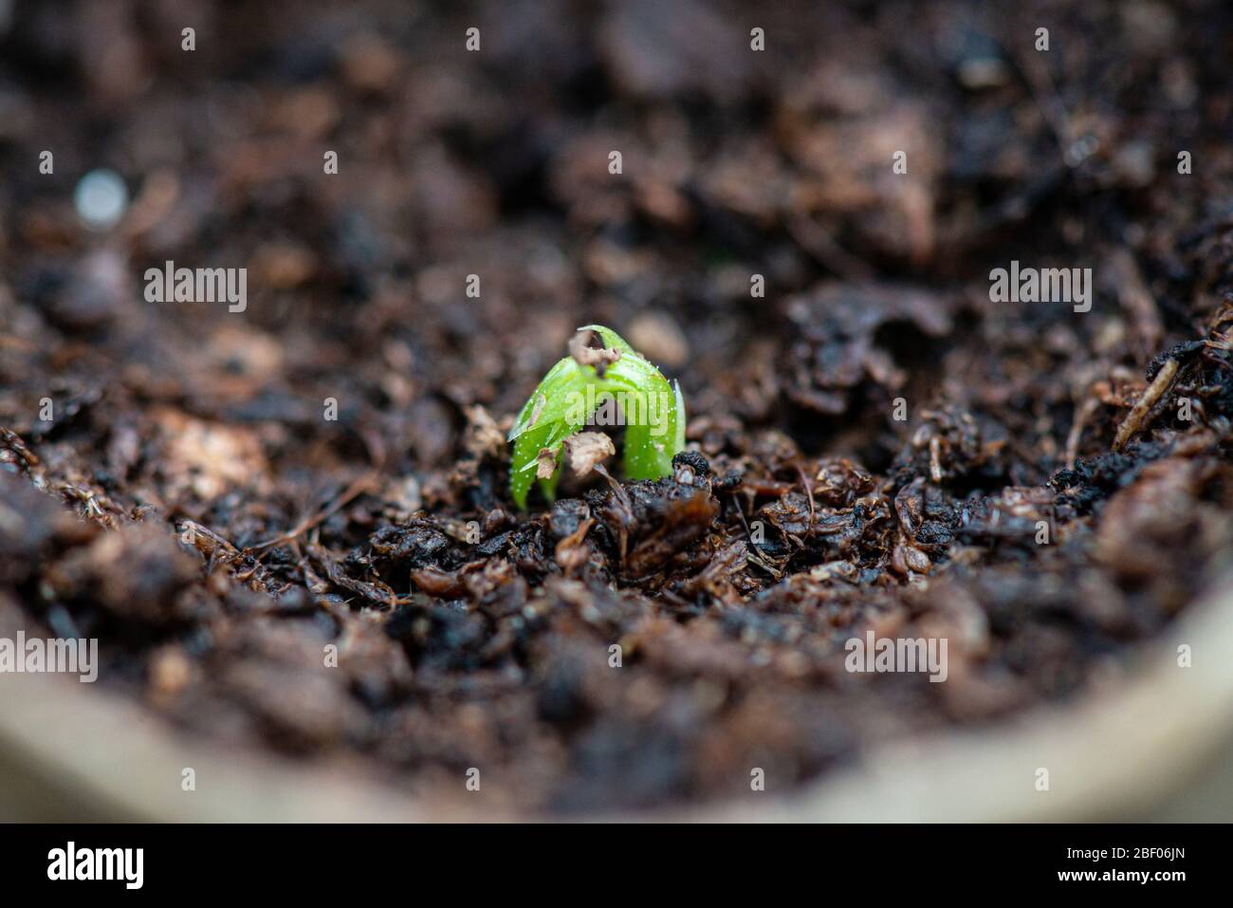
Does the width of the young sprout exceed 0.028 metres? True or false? False
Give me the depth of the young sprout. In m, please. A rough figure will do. 0.10 metres
